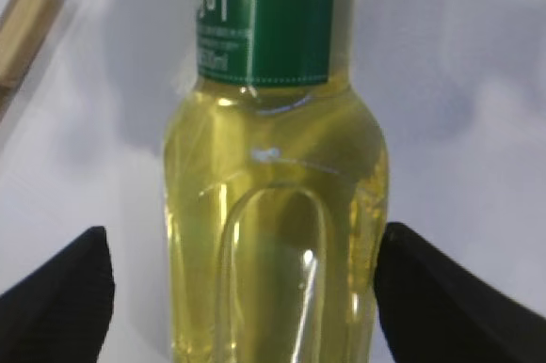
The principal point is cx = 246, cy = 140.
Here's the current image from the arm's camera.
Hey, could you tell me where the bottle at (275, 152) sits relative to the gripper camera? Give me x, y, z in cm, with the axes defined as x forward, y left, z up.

(10.7, -0.7, -0.3)

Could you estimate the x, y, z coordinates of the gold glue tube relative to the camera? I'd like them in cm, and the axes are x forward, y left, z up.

(14.2, 7.4, 2.3)

